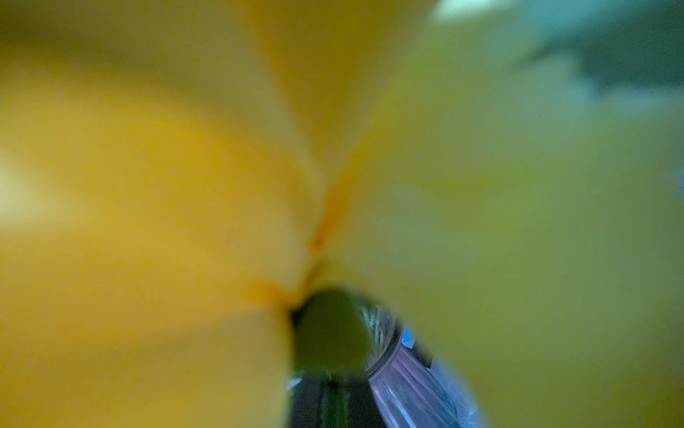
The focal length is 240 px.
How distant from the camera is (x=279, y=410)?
0.057m

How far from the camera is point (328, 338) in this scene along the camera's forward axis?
60 mm

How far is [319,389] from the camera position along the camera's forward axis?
2.54 inches

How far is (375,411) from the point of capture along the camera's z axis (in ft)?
0.197

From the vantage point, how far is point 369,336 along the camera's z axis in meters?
0.061

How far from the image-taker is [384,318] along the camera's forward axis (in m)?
0.095
